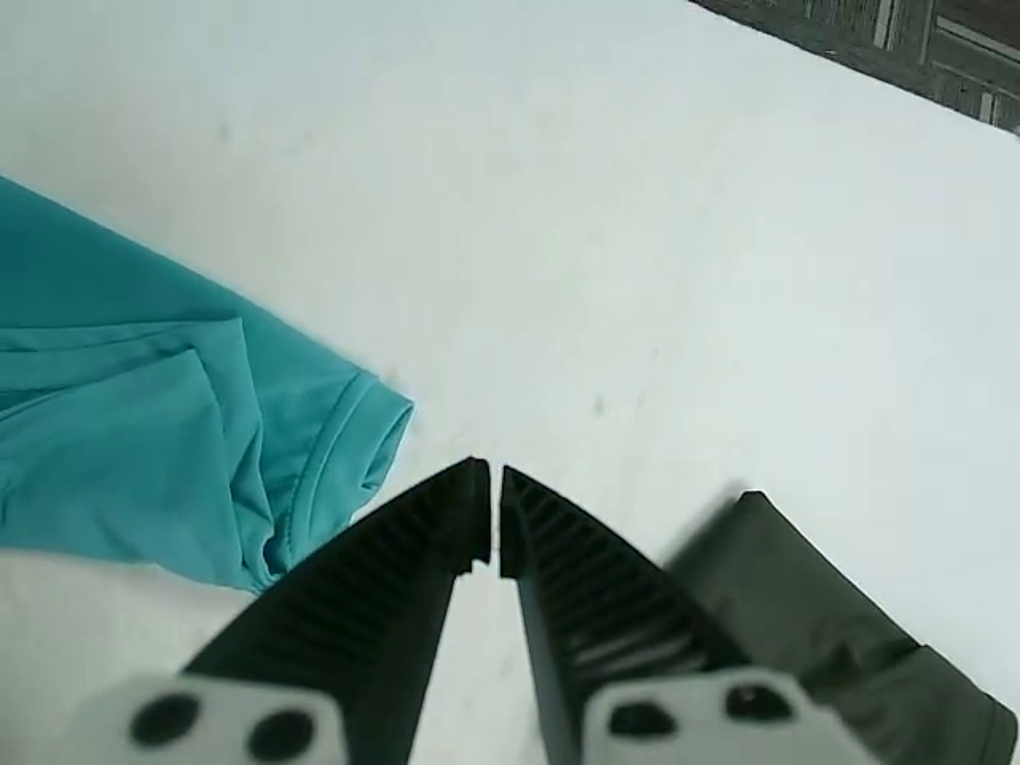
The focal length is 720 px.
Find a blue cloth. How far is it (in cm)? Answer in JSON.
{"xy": [182, 434], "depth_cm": 28.6}
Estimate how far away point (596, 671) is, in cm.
8.4
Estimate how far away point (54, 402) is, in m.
0.282
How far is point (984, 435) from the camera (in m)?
0.370
